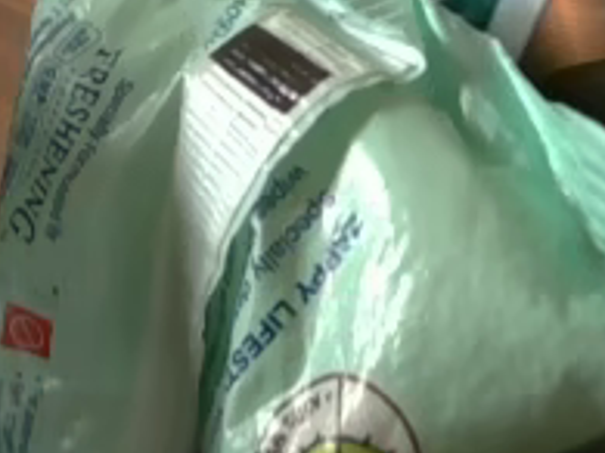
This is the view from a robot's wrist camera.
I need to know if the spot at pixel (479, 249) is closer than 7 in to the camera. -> yes
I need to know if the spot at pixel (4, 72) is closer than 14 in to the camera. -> yes
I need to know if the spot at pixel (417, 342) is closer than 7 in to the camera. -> yes
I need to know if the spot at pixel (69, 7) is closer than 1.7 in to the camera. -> no
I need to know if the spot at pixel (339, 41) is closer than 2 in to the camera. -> no
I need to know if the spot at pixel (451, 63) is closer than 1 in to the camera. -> no
